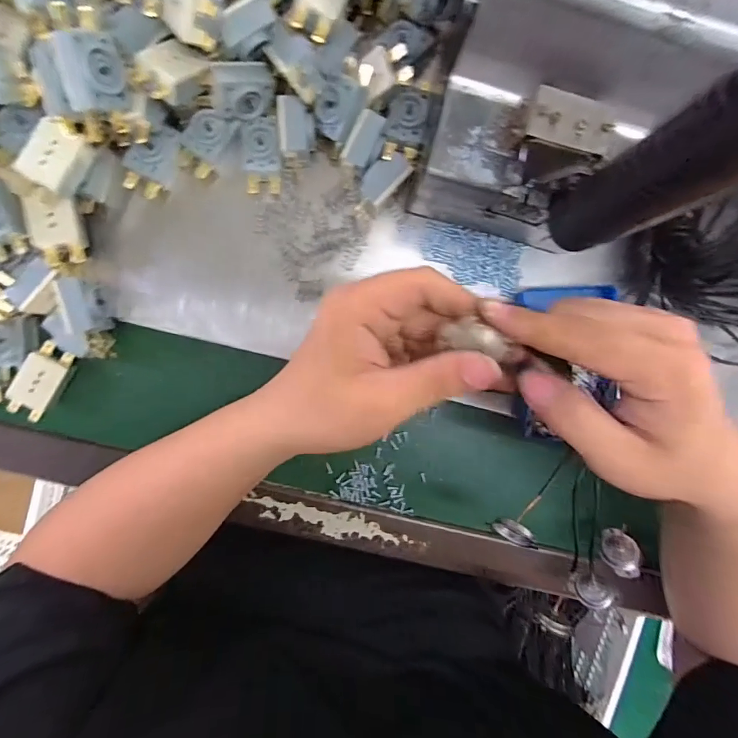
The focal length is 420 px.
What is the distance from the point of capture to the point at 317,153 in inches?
12.21

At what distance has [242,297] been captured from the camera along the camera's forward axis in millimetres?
311

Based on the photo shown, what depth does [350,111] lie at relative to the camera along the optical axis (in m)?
0.280

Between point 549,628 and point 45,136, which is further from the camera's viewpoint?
point 549,628

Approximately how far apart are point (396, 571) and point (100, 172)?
391mm

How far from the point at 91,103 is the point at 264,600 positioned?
0.340m

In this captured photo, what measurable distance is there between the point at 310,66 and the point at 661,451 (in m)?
0.287

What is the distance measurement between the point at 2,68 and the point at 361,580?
419 mm

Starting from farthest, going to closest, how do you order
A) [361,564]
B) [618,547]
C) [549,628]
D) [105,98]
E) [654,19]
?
[361,564] → [618,547] → [549,628] → [105,98] → [654,19]

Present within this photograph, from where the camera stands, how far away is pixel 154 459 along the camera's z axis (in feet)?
0.931

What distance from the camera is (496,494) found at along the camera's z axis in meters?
0.385

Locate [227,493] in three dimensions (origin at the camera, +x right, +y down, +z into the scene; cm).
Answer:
(-9.4, 8.3, 28.3)

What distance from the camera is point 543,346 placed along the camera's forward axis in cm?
18.6

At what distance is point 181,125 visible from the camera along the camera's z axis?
283mm

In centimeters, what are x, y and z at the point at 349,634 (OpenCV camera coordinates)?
(-1.5, 20.8, 33.2)

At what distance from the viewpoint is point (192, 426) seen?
0.899 feet

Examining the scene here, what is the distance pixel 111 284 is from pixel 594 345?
31.8 centimetres

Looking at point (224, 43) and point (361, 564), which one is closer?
point (224, 43)

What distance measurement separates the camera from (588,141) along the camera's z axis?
0.220 m

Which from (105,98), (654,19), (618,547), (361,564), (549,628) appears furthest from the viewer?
(361,564)

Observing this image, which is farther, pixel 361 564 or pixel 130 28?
pixel 361 564

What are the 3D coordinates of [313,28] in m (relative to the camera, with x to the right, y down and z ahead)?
(-0.035, -0.214, 0.267)

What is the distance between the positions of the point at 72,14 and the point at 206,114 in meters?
0.078
